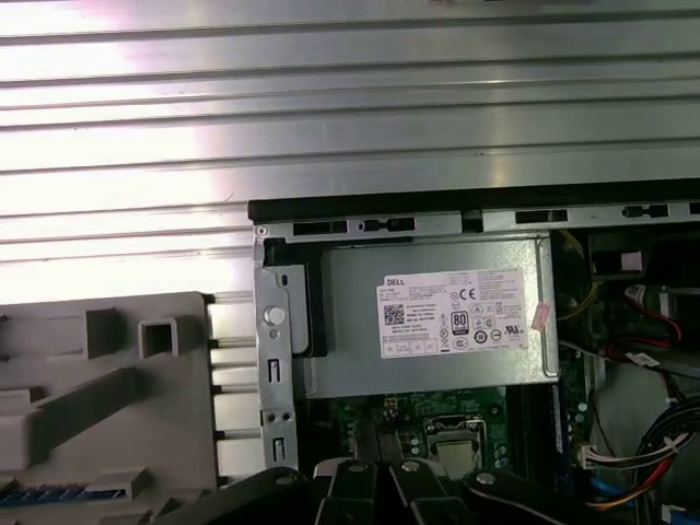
(1) I'd like the distance from the camera to the spot at pixel <67, 28>. I need it in cm. Leave out the unit.
Solution: 38.4
(2) Is a grey fixture in the frame? Answer yes or no.
Solution: yes
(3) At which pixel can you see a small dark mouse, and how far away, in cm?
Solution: not in the image
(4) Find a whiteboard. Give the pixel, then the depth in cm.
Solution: not found
